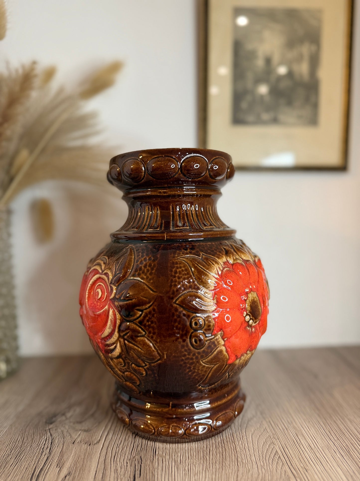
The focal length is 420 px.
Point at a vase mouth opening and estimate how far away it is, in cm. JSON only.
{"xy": [171, 168], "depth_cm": 36.7}
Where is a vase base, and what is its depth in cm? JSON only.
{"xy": [180, 414], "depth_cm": 38.3}
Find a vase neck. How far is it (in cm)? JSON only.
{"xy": [173, 214], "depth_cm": 38.3}
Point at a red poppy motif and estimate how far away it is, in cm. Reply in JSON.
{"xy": [240, 307], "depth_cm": 36.7}
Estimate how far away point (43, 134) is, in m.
0.530
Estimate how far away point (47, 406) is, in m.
0.450
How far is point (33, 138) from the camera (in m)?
0.530
